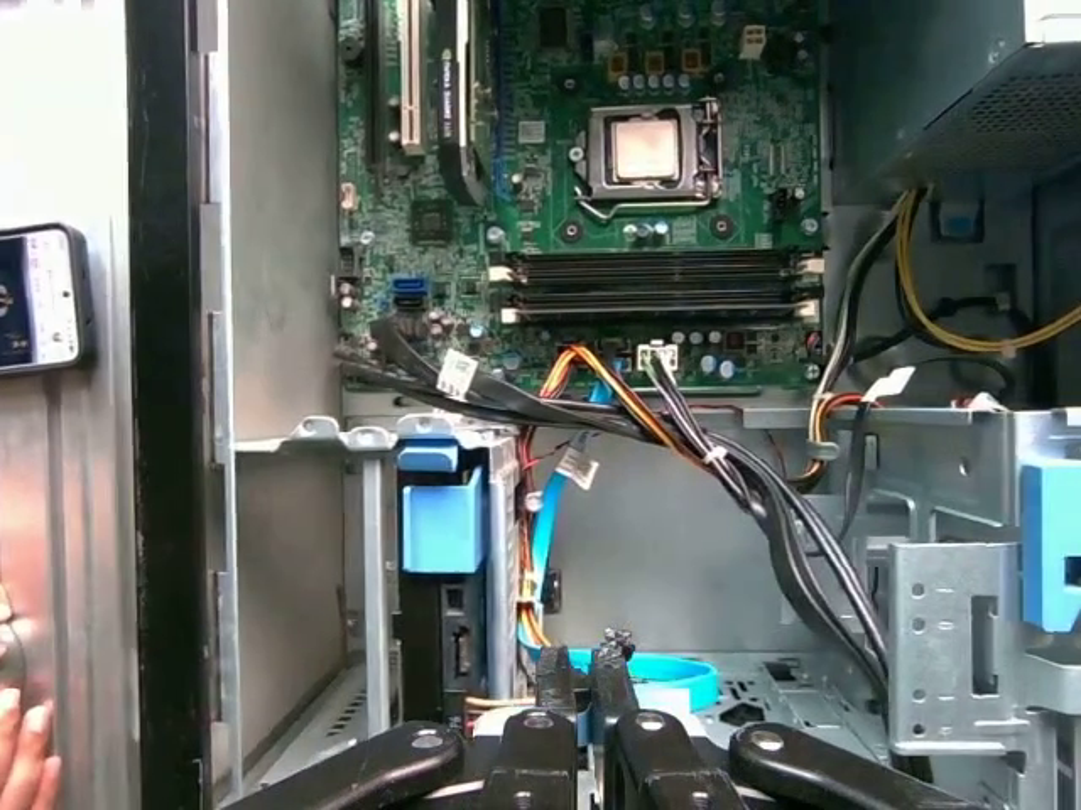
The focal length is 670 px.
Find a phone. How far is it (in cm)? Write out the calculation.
Location: (46, 321)
Edge pixels: (46, 225), (46, 370)
Apparent size = 370 - 225 = 145 px
Real size ≈ 7.9 cm
Distance = focal length × real size / apparent size = 670 × 7.9 / 145 = 36.5 cm
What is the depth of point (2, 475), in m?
0.374
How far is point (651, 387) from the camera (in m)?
0.330
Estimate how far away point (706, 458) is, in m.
0.277
